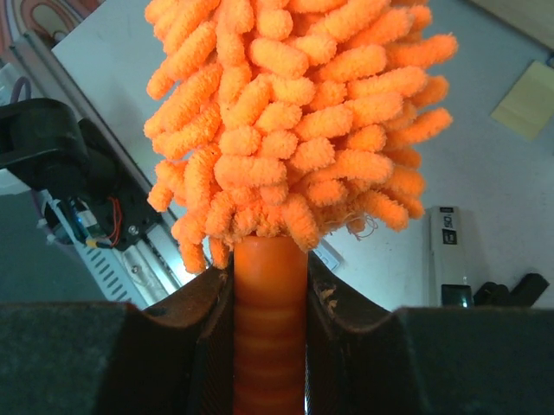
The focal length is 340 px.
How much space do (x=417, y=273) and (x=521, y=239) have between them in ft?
0.364

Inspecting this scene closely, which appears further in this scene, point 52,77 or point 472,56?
point 52,77

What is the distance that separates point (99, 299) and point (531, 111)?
21.83 inches

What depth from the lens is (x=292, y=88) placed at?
0.265 ft

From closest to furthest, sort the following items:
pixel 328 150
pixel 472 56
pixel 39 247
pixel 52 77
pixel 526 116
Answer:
pixel 328 150
pixel 526 116
pixel 472 56
pixel 39 247
pixel 52 77

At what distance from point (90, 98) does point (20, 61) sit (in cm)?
15.8

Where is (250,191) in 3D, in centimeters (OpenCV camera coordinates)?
(-0.7, -0.5, 9.1)

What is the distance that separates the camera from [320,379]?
76 millimetres

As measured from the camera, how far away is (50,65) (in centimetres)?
53.1

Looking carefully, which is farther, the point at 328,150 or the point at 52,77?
the point at 52,77

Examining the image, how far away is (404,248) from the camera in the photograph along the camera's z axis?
375mm

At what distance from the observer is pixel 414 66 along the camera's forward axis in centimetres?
8.9

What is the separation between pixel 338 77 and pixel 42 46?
2.114ft

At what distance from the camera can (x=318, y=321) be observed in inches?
3.15

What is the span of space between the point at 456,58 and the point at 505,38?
2.31 inches

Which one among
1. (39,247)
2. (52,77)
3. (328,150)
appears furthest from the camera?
(52,77)

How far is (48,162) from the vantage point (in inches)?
13.14

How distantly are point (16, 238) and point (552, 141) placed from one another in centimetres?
68.2

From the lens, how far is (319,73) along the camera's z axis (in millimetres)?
85

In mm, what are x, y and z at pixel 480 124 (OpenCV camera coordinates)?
(232, -99, 386)

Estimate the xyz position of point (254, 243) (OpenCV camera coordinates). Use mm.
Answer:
(-6, 9, 95)

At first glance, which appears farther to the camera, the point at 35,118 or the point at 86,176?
the point at 86,176

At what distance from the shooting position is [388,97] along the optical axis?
81 millimetres
